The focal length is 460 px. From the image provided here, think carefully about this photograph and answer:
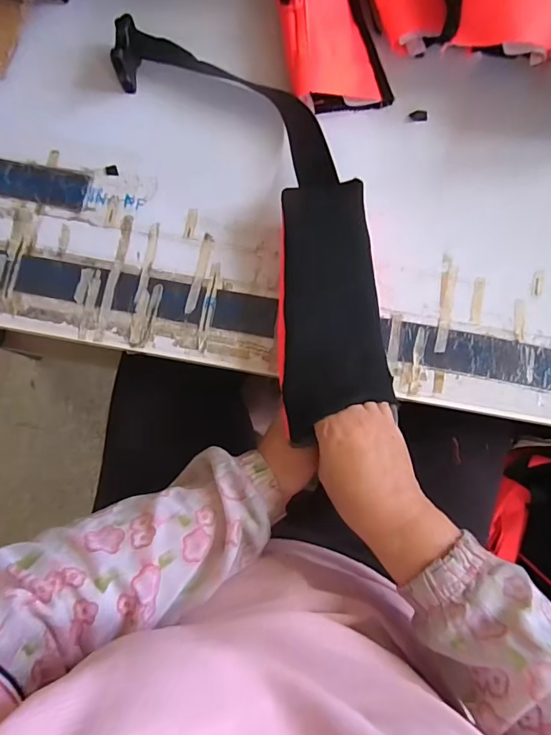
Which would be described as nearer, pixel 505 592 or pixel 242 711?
pixel 242 711

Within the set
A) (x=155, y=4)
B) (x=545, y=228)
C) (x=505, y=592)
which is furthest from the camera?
(x=155, y=4)

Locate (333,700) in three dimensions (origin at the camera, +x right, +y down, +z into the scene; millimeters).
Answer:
(28, 164, 230)

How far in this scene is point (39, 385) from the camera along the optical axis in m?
1.150

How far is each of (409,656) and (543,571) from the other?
524 mm

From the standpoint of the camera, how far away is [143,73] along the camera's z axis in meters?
0.474

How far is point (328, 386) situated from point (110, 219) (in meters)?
0.276

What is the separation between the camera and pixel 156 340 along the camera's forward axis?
1.435ft

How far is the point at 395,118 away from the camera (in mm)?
467

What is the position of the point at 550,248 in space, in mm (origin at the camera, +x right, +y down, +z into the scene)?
(266, -116, 447)

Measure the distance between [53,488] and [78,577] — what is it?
3.213 feet

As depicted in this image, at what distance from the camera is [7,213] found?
1.489ft

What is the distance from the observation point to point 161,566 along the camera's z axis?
334 mm

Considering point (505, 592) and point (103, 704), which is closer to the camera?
point (103, 704)

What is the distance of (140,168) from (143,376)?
0.223 metres

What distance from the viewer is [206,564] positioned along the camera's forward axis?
358mm

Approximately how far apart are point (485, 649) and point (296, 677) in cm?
11.9

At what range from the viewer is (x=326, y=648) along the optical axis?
291 mm

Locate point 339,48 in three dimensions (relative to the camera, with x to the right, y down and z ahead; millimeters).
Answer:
(63, -315, 445)

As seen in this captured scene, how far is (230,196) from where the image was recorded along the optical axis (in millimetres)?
459

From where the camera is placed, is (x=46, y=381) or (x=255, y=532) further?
(x=46, y=381)

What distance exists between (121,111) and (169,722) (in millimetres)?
514

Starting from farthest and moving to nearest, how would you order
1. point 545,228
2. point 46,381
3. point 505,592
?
point 46,381 > point 545,228 > point 505,592
